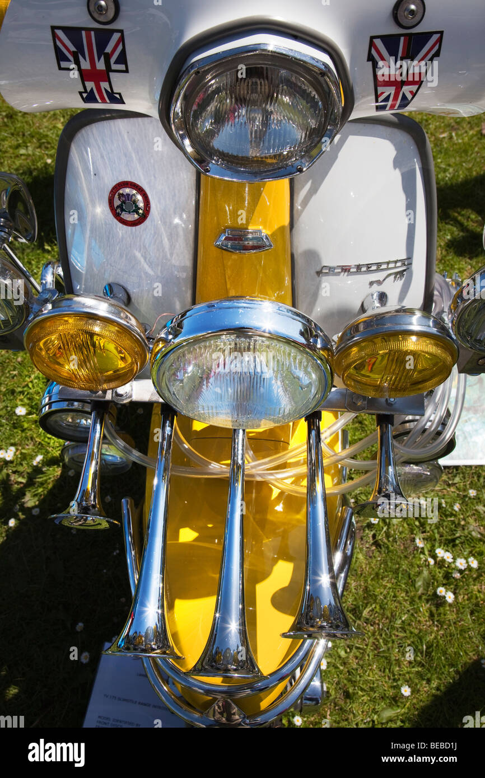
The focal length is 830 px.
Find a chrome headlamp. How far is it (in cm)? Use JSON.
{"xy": [243, 364], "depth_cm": 74.6}
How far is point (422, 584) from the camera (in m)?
1.345
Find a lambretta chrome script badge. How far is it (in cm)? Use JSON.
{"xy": [367, 268], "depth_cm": 102.4}
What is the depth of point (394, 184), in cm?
102.0
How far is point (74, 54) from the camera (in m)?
0.744
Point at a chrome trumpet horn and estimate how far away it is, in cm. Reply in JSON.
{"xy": [152, 566], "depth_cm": 83.0}
